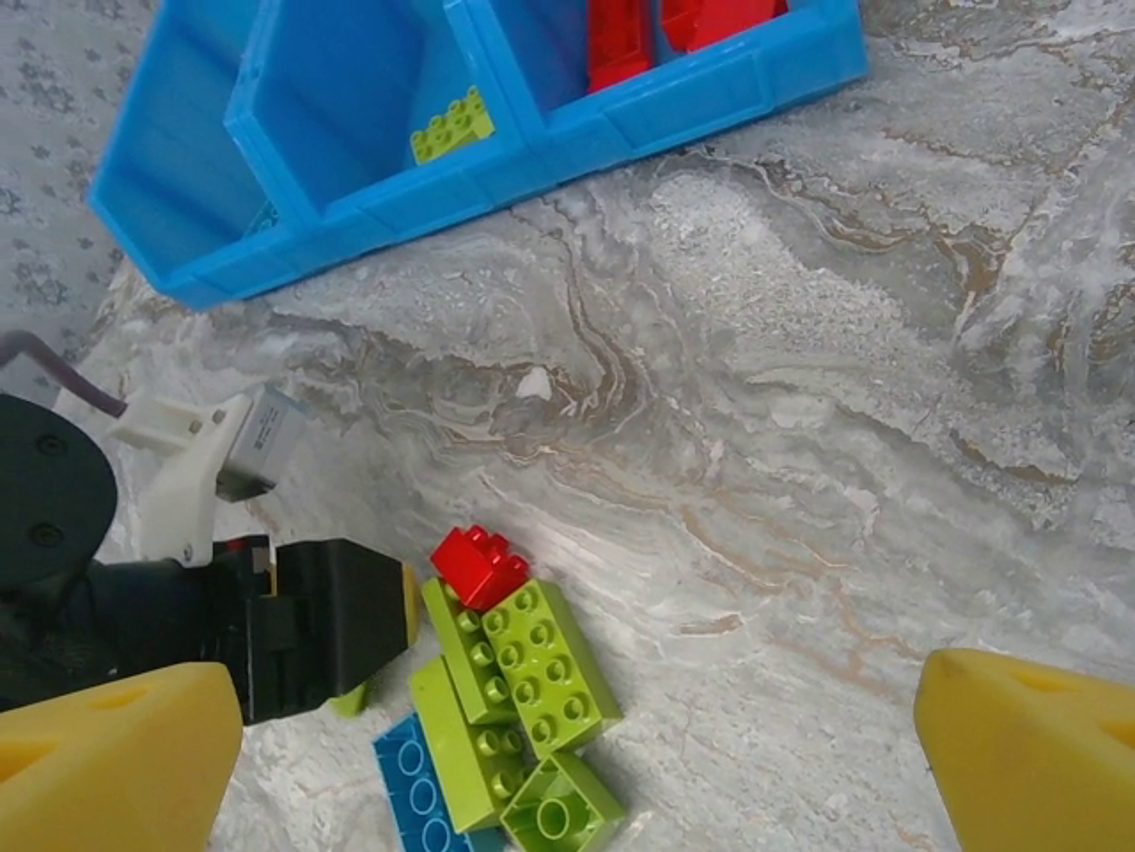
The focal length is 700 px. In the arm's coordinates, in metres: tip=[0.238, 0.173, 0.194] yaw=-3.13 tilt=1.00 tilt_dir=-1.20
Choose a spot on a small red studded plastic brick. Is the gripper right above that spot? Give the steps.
Small red studded plastic brick: at (474, 560)
Spot straight below the gripper: (839, 733)
Gap right in the picture ≈ -0.132 m
Gap up in the picture ≈ 0.074 m
Picture right, in the arm's axes = (cos(yaw), sin(yaw)) = (cos(-3.13), sin(-3.13)) = (-1.000, -0.012)
Picture up, in the arm's axes = (-sin(yaw), cos(yaw)) = (0.012, -1.000)
Move = gap right · picture right + gap up · picture up = -0.132 · (-1.000, -0.012) + 0.074 · (0.012, -1.000) = (0.133, -0.072) m
Goal = tip + move = (0.238, 0.173) + (0.133, -0.072) = (0.371, 0.101) m
Length of the move = √(0.133² + (-0.072)²) = 0.151 m
Lined up (within 0.02 m)? 0.151 ≥ 0.02, so no
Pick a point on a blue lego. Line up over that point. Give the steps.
Blue lego: at (399, 749)
Spot straight below the gripper: (839, 733)
Gap right in the picture ≈ -0.179 m
Gap up in the picture ≈ 0.000 m
Picture right, in the arm's axes = (cos(yaw), sin(yaw)) = (cos(-3.13), sin(-3.13)) = (-1.000, -0.012)
Picture up, in the arm's axes = (-sin(yaw), cos(yaw)) = (0.012, -1.000)
Move = gap right · picture right + gap up · picture up = -0.179 · (-1.000, -0.012) + 0.000 · (0.012, -1.000) = (0.179, 0.002) m
Goal = tip + move = (0.238, 0.173) + (0.179, 0.002) = (0.417, 0.175) m
Length of the move = √(0.179² + 0.002²) = 0.179 m
Lined up before the move (within 0.02 m)? 0.179 ≥ 0.02, so no
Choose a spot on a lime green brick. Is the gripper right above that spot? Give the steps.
Lime green brick: at (561, 693)
Spot straight below the gripper: (839, 733)
Gap right in the picture ≈ -0.098 m
Gap up in the picture ≈ 0.018 m
Picture right, in the arm's axes = (cos(yaw), sin(yaw)) = (cos(-3.13), sin(-3.13)) = (-1.000, -0.012)
Picture up, in the arm's axes = (-sin(yaw), cos(yaw)) = (0.012, -1.000)
Move = gap right · picture right + gap up · picture up = -0.098 · (-1.000, -0.012) + 0.018 · (0.012, -1.000) = (0.098, -0.017) m
Goal = tip + move = (0.238, 0.173) + (0.098, -0.017) = (0.336, 0.156) m
Length of the move = √(0.098² + (-0.017)²) = 0.099 m
Lined up (within 0.02 m)? 0.099 ≥ 0.02, so no
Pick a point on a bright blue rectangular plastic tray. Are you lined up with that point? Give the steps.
Bright blue rectangular plastic tray: at (258, 167)
Spot straight below the gripper: (839, 733)
Gap right in the picture ≈ -0.239 m
Gap up in the picture ≈ 0.297 m
Picture right, in the arm's axes = (cos(yaw), sin(yaw)) = (cos(-3.13), sin(-3.13)) = (-1.000, -0.012)
Picture up, in the arm's axes = (-sin(yaw), cos(yaw)) = (0.012, -1.000)
Move = gap right · picture right + gap up · picture up = -0.239 · (-1.000, -0.012) + 0.297 · (0.012, -1.000) = (0.243, -0.294) m
Goal = tip + move = (0.238, 0.173) + (0.243, -0.294) = (0.481, -0.121) m
Length of the move = √(0.243² + (-0.294)²) = 0.381 m
Lined up (within 0.02 m)? 0.381 ≥ 0.02, so no
